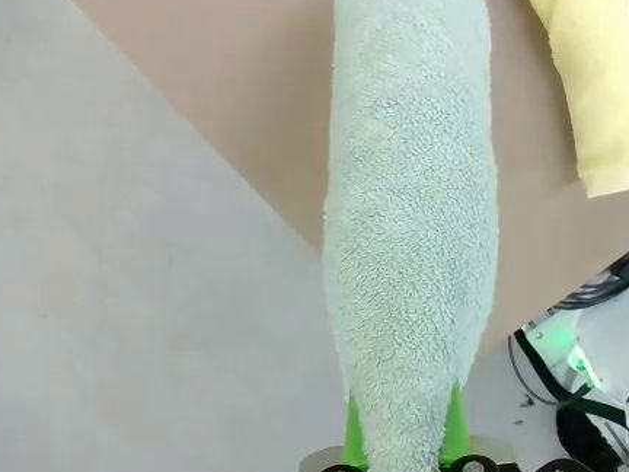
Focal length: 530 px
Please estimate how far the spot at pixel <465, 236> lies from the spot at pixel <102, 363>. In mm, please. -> 1821
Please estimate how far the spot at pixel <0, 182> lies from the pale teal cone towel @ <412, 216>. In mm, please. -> 1692
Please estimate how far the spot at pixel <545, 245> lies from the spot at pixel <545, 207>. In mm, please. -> 38
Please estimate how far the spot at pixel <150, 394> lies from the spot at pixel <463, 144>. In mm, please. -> 1817
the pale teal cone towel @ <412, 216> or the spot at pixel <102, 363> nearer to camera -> pale teal cone towel @ <412, 216>
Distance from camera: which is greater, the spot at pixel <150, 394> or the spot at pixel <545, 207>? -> spot at pixel <150, 394>
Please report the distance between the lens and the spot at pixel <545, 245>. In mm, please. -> 460
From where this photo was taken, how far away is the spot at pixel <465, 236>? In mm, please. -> 140
